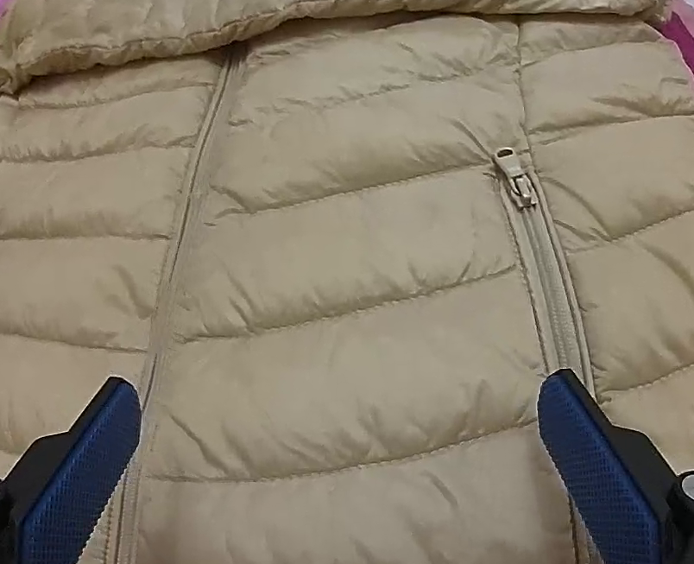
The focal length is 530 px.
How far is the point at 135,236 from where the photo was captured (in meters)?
0.196

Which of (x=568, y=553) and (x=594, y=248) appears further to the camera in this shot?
(x=594, y=248)

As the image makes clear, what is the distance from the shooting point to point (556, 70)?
188mm

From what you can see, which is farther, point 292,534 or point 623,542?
point 292,534

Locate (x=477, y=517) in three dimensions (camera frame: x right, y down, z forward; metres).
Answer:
(0.033, 0.060, 0.120)

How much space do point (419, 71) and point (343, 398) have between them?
13.5cm

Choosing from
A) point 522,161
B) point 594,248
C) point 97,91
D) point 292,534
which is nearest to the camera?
point 292,534

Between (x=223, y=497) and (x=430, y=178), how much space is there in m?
0.123

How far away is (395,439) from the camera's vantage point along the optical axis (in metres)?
0.135

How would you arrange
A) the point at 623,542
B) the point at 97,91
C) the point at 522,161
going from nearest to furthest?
the point at 623,542, the point at 522,161, the point at 97,91

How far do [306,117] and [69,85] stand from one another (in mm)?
170

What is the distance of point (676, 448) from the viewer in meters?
0.116

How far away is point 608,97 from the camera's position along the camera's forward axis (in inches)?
6.96

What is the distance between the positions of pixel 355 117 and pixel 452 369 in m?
0.106

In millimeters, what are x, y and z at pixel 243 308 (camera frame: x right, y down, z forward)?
(-33, 9, 166)

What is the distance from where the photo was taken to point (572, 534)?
113 mm

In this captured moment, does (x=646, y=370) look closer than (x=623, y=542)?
No

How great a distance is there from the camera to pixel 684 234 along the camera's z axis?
0.472 feet

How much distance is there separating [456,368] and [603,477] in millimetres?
64

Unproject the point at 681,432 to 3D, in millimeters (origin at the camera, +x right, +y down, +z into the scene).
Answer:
(90, 42, 118)

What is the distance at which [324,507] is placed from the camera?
12.9cm

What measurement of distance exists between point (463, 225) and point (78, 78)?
0.802ft

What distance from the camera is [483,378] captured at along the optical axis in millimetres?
140
